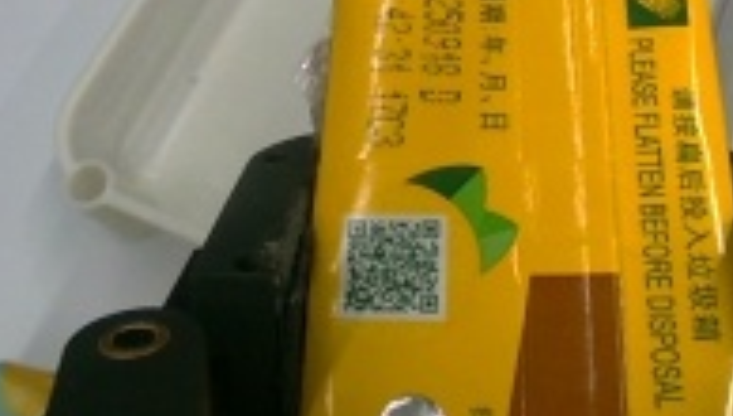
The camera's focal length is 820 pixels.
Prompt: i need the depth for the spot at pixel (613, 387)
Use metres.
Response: 0.066

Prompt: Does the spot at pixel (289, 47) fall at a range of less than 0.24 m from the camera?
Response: No.

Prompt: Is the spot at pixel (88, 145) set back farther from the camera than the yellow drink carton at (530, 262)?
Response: Yes.

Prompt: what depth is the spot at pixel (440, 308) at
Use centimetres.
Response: 6.9

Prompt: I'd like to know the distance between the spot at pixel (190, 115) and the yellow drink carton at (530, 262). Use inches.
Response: 9.9

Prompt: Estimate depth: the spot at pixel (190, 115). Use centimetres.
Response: 30.6

